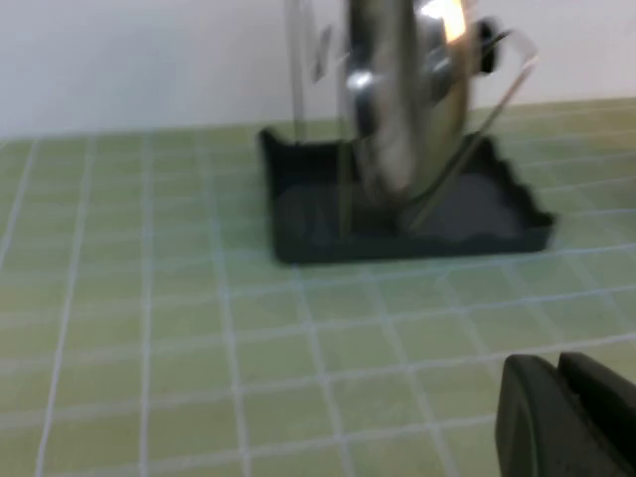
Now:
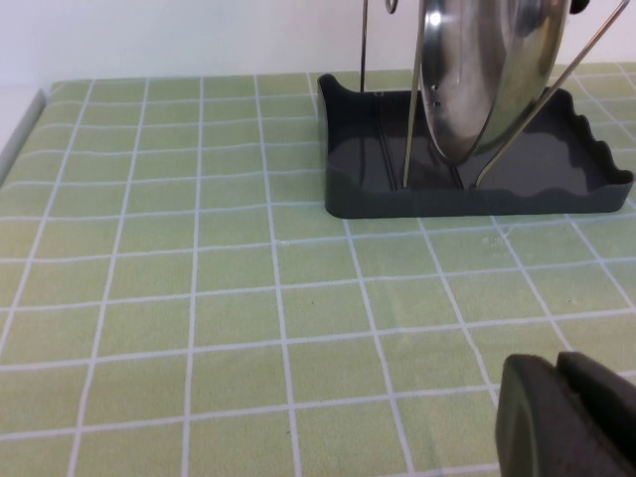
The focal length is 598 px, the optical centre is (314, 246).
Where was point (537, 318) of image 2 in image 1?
[474, 357]
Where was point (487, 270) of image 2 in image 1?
[426, 312]
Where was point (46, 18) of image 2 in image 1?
out of view
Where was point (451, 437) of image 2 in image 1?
out of view
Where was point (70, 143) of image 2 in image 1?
[15, 201]
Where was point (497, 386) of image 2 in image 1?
[439, 423]
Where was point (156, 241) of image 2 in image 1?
[106, 297]
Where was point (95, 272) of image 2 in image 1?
[46, 332]
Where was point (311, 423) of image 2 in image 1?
[265, 472]
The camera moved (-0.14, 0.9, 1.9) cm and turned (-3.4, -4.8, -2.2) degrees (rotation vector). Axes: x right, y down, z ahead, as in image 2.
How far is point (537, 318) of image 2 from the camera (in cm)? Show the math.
Match in image 1: (474, 357)
Lens distortion: small
Without the rotation = (474, 357) rotated by (3.4, 4.8, 2.2) degrees = (523, 330)
Parallax in x = 523 - 537 = -14 px
Pixels from centre = 523 - 314 = 209 px
Depth = (focal length * move right - pixels from centre * move ahead) / parallax = (598 * (-0.14) - 209 * 1.9) / (-14) = (-83.72 - 397.1) / (-14) = -480.82 / (-14) = 34.3 cm
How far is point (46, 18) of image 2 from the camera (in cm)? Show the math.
Match in image 1: out of view, so can't triangulate
Depth by eye ≈ 56.8 cm
